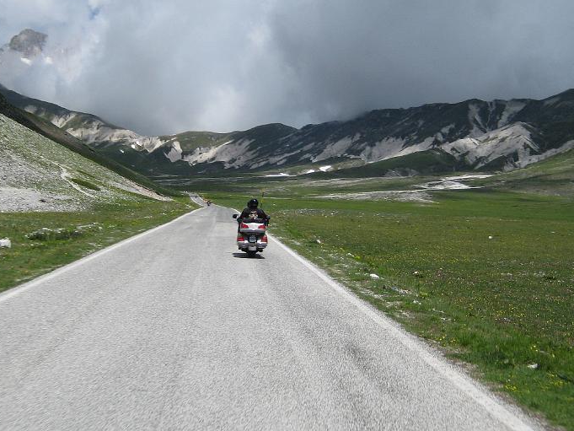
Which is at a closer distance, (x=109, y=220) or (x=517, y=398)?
(x=517, y=398)

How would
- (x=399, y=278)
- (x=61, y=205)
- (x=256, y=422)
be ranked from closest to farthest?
1. (x=256, y=422)
2. (x=399, y=278)
3. (x=61, y=205)

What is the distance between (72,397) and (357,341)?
15.8 ft

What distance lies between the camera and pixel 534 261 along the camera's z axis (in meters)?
27.3

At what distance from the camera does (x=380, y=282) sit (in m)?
16.1

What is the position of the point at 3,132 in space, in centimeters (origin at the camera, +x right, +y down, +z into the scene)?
(-4604, -1342, 7818)

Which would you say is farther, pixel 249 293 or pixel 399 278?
pixel 399 278

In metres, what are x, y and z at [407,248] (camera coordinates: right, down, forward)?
(7.33, 1.98, 30.19)

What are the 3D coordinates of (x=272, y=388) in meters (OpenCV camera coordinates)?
(-0.18, 2.21, 6.38)

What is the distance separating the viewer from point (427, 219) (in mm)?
69447

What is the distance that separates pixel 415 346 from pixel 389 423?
3.46 meters

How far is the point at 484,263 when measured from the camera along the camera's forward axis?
2464 cm

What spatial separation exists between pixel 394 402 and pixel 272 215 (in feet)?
208

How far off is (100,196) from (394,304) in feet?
215

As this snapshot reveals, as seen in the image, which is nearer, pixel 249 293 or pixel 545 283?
pixel 249 293

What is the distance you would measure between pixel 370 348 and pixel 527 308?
312 inches

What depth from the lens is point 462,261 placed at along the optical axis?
2477 cm

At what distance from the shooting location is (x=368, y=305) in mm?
12106

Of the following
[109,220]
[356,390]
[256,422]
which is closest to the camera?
[256,422]

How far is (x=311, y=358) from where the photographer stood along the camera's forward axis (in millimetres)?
7667

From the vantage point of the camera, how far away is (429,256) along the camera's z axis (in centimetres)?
2621

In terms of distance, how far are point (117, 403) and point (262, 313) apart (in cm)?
523

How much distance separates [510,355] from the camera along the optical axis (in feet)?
27.9
